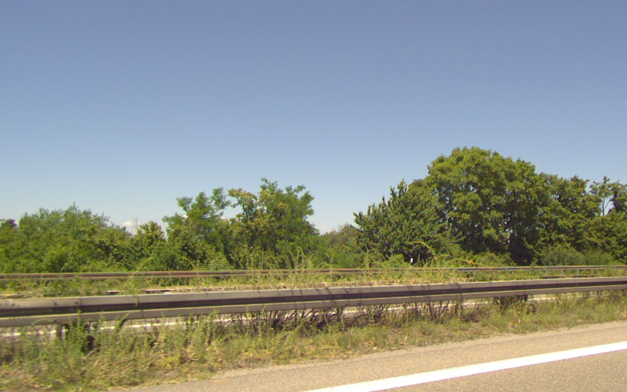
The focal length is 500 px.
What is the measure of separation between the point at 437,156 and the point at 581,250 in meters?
20.2

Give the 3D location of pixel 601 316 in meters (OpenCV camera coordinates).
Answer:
(5.80, 2.32, 9.57)

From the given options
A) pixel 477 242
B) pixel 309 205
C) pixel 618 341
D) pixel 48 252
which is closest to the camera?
pixel 618 341

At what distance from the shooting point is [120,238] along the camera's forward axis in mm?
30730

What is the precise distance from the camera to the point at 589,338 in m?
7.33

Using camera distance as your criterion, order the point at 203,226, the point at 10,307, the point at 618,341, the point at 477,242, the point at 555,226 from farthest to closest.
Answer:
1. the point at 555,226
2. the point at 477,242
3. the point at 203,226
4. the point at 618,341
5. the point at 10,307

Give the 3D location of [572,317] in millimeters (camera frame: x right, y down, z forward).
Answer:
(5010, 2247, 9210)

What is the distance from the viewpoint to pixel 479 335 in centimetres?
770

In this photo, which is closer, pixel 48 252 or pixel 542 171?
pixel 48 252

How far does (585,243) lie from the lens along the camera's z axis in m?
49.2

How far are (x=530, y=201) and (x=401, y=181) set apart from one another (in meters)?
17.0

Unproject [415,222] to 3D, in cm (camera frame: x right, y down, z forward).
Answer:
(765, 192, 3673)

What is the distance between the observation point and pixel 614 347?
668cm

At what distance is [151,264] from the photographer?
26.6 m

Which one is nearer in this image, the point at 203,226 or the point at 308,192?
the point at 203,226

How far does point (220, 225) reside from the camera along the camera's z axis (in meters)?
35.8

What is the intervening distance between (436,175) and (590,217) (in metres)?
20.2

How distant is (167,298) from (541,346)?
16.9 ft

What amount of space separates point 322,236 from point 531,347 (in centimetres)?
2603

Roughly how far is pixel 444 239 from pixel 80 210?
1087 inches

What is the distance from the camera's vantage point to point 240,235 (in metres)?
36.4

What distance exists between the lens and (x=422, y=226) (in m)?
36.7

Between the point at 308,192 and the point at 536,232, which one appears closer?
the point at 308,192
